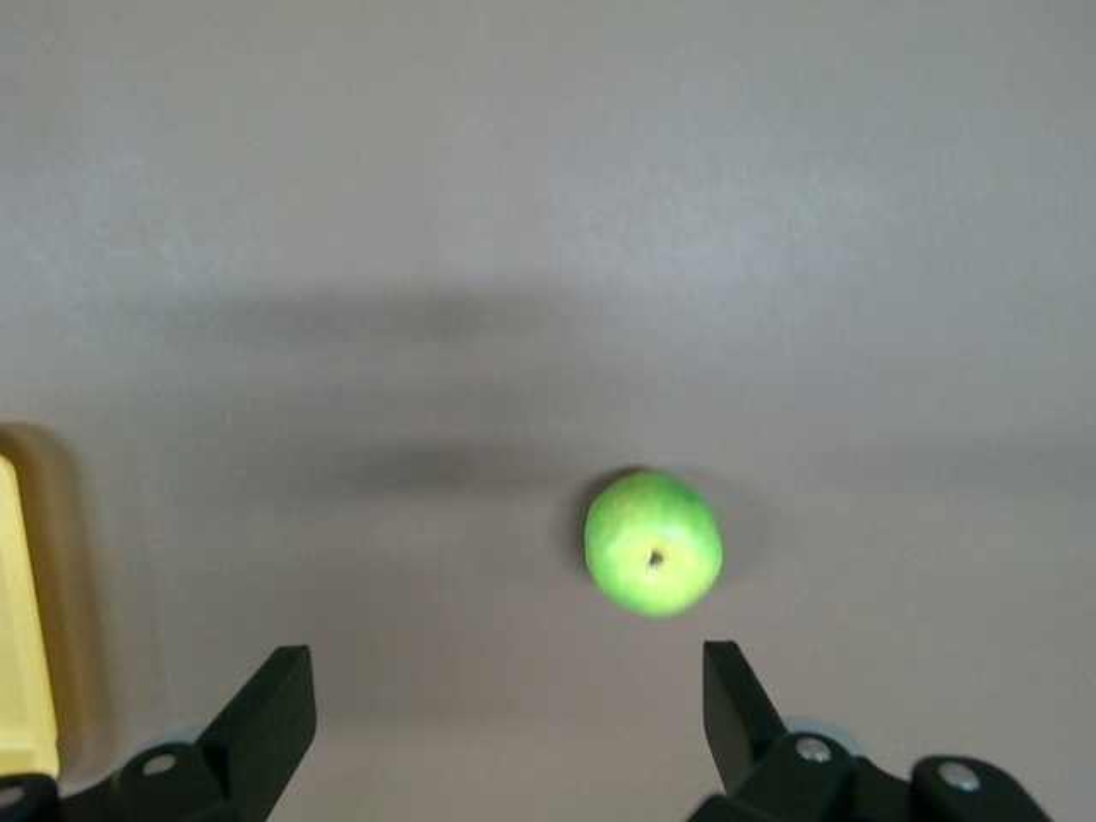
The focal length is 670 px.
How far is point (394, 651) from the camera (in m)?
0.441
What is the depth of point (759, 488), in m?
0.409
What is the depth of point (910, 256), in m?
0.379
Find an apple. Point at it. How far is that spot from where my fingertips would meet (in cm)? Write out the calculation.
Where the fingertips would meet: pixel (508, 655), depth ≈ 16.4 cm
Apple: pixel (653, 531), depth ≈ 34.8 cm
Ahead = object depth - fingertip depth = 34.8 - 16.4 = 18.4 cm
Right of the fingertips ≈ 6.4 cm
Down from the fingertips ≈ 0.2 cm
Distance = sqrt(ahead^2 + right^2 + down^2) = sqrt(18.4^2 + 6.4^2 + 0.2^2) = 19.5 cm
